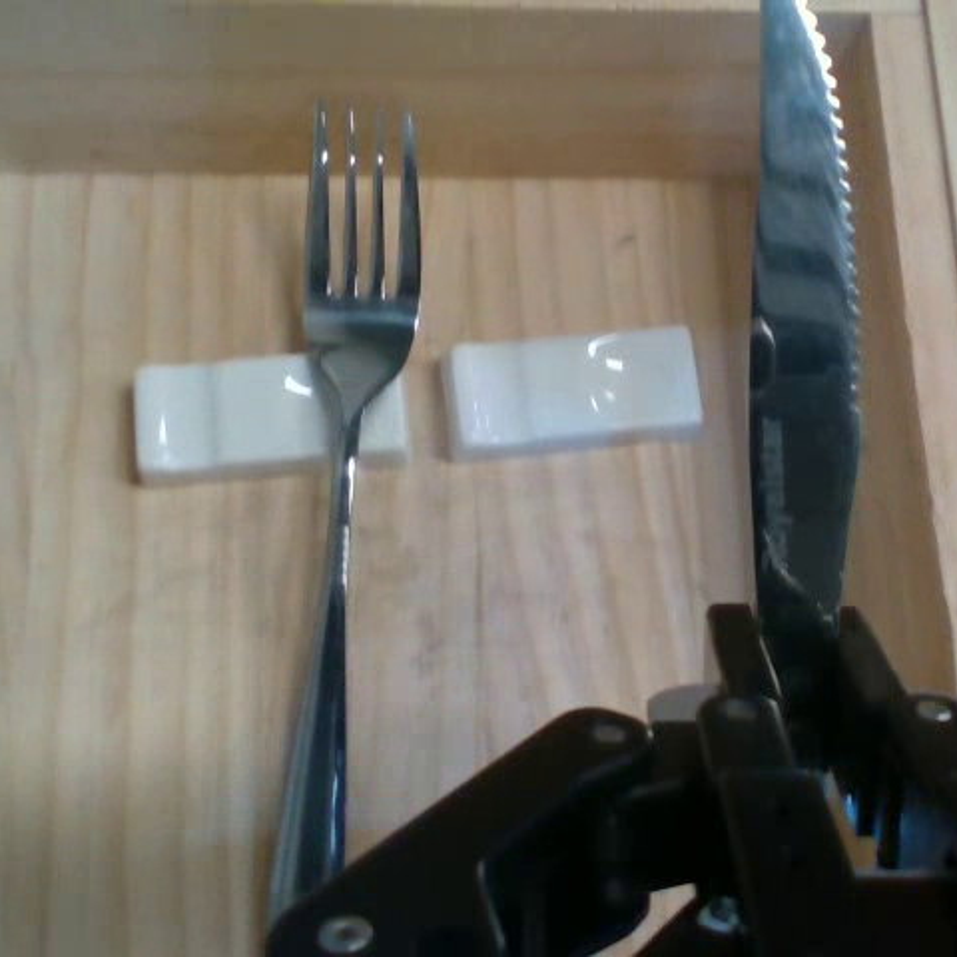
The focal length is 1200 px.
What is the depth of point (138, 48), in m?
0.311
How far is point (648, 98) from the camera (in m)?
0.344
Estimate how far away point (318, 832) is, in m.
0.323
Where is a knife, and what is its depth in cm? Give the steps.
Pixel: (804, 349)
Edges: (750, 360), (858, 360)
Apparent size = 858 - 750 = 108 px
Actual size ≈ 1.4 cm
Depth = focal length · actual size / apparent size = 1200 · 1.4 / 108 = 15.6 cm
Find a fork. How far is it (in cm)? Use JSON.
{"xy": [361, 329], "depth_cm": 33.0}
